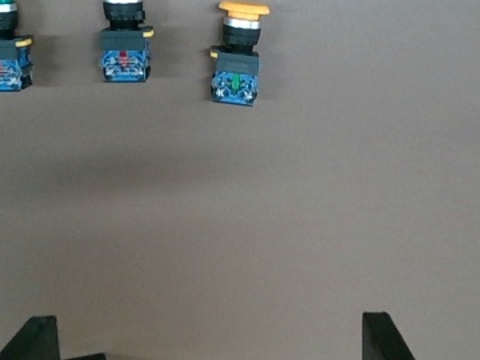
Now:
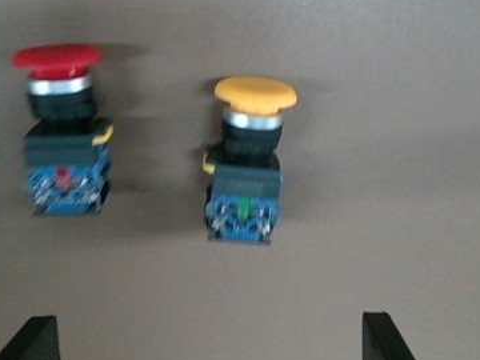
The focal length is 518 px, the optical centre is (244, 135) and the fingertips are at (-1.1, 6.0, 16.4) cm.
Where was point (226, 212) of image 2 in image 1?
[224, 84]
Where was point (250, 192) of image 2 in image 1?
[240, 71]
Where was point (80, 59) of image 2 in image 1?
out of view
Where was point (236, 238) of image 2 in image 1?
[231, 101]
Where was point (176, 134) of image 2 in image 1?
[194, 38]
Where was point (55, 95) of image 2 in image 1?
[121, 4]
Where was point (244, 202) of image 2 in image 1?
[236, 77]
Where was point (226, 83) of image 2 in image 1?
[226, 1]
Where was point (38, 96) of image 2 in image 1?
[109, 4]
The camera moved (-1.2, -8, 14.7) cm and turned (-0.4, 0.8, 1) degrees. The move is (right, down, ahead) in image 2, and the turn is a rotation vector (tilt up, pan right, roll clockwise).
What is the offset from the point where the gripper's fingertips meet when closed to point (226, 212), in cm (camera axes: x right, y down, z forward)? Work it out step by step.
Same point in image 1: (224, 84)
Lens distortion: small
With the camera's turn undone = (224, 84) rotated by (0.4, -0.8, -1) degrees = (216, 81)
Shift in y = 81 − 212 = -131 px
Pixels from centre = 81 − 135 = -54 px
Depth = (focal length × move down − pixels from centre × move ahead) / shift = (518 × (-8) − (-54) × 14.7) / (-131) = (-4144 − (-793.8)) / (-131) = -3350.2 / (-131) = 25.6 cm
Right of the camera = (x − centre x) × depth / focal length = (226 − 244) × 25.6 / 518 = -0.9 cm
Down from the camera = (y − centre y) × depth / focal length = (212 − 135) × 25.6 / 518 = 3.8 cm
From the fingertips = (right, down, depth) − fingertips = (-0.9, 3.8, 25.6) − (-1.1, 6.0, 16.4) = (0.2, -2.2, 9.2) cm
Between the fingers? no
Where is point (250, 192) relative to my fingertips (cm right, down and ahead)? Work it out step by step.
Same point in image 1: (240, 71)
Lens distortion: small
With the camera's turn undone = (240, 71) rotated by (0.4, -0.8, -1) degrees = (232, 67)
Shift in y = 67 − 192 = -125 px
Pixels from centre = 67 − 135 = -68 px
Depth = (focal length × move down − pixels from centre × move ahead) / shift = (518 × (-8) − (-68) × 14.7) / (-125) = (-4144 − (-999.6)) / (-125) = -3144.4 / (-125) = 25.2 cm
Right of the camera = (x − centre x) × depth / focal length = (250 − 244) × 25.2 / 518 = 0.3 cm
Down from the camera = (y − centre y) × depth / focal length = (192 − 135) × 25.2 / 518 = 2.8 cm
From the fingertips = (right, down, depth) − fingertips = (0.3, 2.8, 25.2) − (-1.1, 6.0, 16.4) = (1.4, -3.2, 8.8) cm
Between the fingers? no
